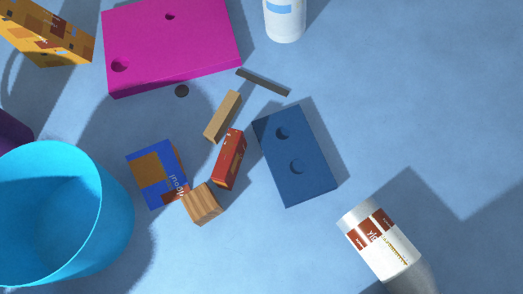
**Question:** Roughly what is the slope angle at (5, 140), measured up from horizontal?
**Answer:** 87°.

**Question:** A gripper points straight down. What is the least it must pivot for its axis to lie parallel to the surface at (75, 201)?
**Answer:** 90°.

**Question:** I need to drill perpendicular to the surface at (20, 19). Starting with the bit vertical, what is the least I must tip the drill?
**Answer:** 63°.

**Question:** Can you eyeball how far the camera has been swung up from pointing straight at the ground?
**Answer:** 22°.

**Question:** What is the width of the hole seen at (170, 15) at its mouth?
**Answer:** 1.5 centimetres.

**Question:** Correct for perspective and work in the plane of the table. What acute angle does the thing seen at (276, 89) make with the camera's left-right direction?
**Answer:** 30°.

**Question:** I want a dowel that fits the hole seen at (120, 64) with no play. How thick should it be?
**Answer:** 2.6 centimetres.

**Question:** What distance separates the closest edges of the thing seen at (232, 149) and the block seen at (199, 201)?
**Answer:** 0.8 centimetres.

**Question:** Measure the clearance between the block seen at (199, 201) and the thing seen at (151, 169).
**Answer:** 0.8 centimetres.

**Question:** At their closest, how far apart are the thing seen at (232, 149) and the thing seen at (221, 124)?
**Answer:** 1.8 centimetres.

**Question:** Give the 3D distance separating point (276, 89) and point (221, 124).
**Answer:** 9.0 centimetres.

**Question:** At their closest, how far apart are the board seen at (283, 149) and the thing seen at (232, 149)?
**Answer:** 1.4 centimetres.

